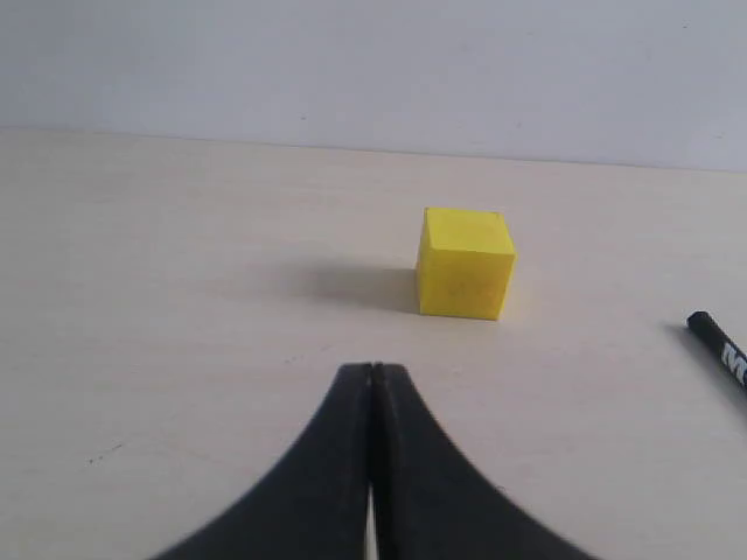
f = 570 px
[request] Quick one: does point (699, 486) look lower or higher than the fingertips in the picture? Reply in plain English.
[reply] Point (699, 486) is lower in the picture.
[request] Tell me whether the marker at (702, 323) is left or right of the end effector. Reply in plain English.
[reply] With respect to the fingers, the marker at (702, 323) is located on the right.
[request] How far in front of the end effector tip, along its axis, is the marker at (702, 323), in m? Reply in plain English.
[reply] The fingertips would come level with the marker at (702, 323) after a forward move of 0.285 metres.
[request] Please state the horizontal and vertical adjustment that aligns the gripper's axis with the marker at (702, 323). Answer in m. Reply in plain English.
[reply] The sideways and vertical offset from the gripper's axis to the marker at (702, 323) is 0.244 metres to the right and 0.128 metres down.
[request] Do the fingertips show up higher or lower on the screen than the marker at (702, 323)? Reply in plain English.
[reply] The fingertips are lower in the picture.
